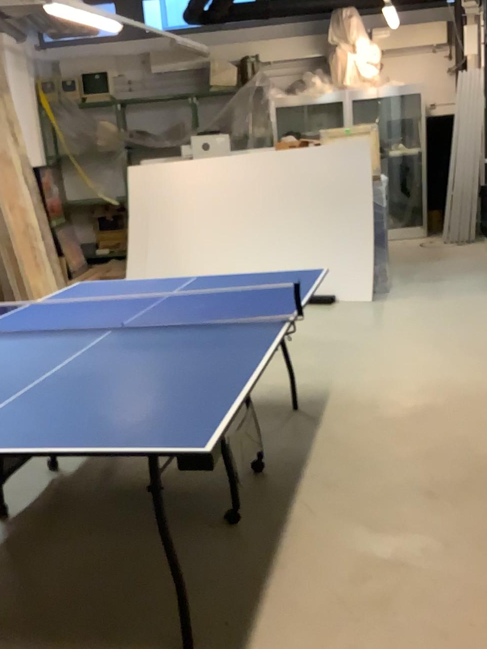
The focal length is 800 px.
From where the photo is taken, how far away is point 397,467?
3593 mm

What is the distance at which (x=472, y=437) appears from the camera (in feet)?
12.7

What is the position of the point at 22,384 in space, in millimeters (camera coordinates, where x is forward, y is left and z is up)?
(2624, 728, -198)

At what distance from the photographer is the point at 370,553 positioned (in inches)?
112

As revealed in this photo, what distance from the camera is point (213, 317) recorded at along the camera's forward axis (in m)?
3.24

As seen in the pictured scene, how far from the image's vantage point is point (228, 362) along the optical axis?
2640 millimetres

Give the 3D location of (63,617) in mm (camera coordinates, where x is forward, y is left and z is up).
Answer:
(2603, 595, -966)

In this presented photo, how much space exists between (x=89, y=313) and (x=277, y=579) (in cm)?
137

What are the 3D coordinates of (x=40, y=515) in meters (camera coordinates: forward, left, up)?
(3.40, 0.87, -0.82)

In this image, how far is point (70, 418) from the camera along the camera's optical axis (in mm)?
2248

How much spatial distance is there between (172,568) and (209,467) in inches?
43.8

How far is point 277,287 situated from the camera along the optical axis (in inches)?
135

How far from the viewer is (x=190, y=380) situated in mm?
2488

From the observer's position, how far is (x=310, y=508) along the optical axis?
3242mm
